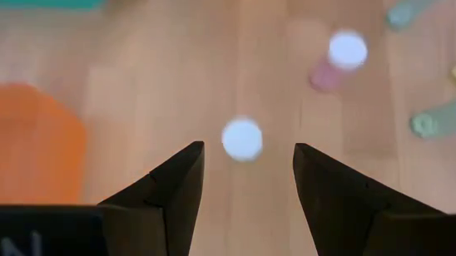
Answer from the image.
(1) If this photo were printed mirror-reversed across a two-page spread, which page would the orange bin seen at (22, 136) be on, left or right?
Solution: right
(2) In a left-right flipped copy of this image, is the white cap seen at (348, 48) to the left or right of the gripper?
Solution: left
